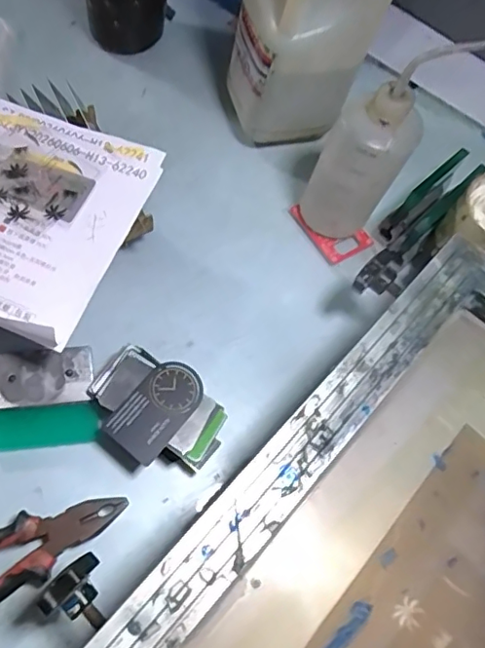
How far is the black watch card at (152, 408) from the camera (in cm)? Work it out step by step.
Opposite edges: (192, 368), (120, 450)
True span ≈ 9.1 cm
Apparent span = √((192 − 120)² + (450 − 368)²) = 109 px
Focal length ≈ 540 px
Distance from the camera = focal length × true span ÷ apparent span = 540 × 9.1 ÷ 109 = 45.1 cm
